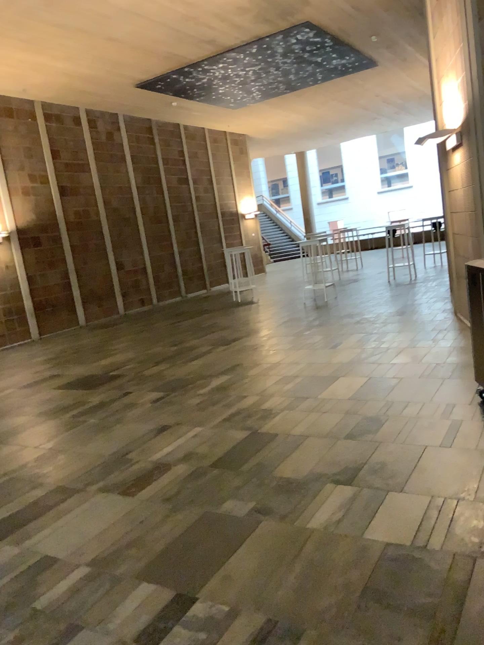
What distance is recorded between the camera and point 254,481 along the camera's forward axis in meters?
3.16

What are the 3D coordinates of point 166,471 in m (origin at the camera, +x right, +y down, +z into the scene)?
(-0.50, 0.98, 3.49)

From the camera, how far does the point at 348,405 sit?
420 centimetres

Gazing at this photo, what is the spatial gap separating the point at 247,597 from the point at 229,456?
1441 mm

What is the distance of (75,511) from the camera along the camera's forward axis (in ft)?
10.2

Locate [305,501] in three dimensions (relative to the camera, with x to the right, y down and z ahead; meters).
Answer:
(0.33, 0.96, 2.84)

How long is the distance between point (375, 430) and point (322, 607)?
1.73m

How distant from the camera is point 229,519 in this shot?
278 centimetres

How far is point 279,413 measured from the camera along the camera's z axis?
4.28 m

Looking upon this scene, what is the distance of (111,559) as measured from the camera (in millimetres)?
2566

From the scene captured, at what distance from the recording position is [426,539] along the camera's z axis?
2.36 m

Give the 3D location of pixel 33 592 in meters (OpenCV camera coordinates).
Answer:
(-0.95, 1.23, 2.43)

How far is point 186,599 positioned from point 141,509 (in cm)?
90

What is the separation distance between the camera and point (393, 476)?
9.73 feet

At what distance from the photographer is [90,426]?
15.2 feet

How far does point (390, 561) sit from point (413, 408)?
1.84 meters

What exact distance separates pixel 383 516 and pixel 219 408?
88.2 inches
